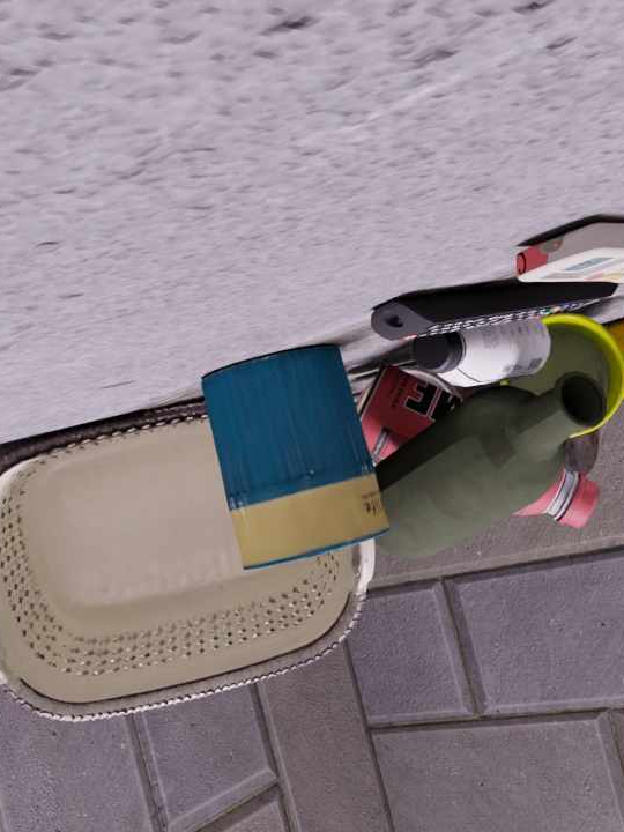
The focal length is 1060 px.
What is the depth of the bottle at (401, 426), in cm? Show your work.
Edges: (359, 408), (595, 492)
Actual size across the view ≈ 17.6 cm
Size in the image = √((595 − 359)² + (492 − 408)²) = 251 px
Depth = focal length × actual size ÷ size in the image = 1060 × 17.6 ÷ 251 = 74.3 cm
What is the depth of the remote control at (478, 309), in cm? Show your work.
Edges: (371, 321), (616, 284)
Actual size across the view ≈ 12.1 cm
Size in the image = √((616 − 371)² + (321 − 284)²) = 248 px
Depth = focal length × actual size ÷ size in the image = 1060 × 12.1 ÷ 248 = 51.7 cm
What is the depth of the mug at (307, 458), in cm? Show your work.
Edges: (268, 355), (319, 555)
Actual size across the view ≈ 11.5 cm
Size in the image = √((319 − 268)² + (555 − 355)²) = 206 px
Depth = focal length × actual size ÷ size in the image = 1060 × 11.5 ÷ 206 = 59.2 cm
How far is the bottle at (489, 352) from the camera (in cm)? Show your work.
Edges: (416, 366), (550, 341)
Actual size across the view ≈ 7.3 cm
Size in the image = √((550 − 416)² + (366 − 341)²) = 136 px
Depth = focal length × actual size ÷ size in the image = 1060 × 7.3 ÷ 136 = 56.9 cm
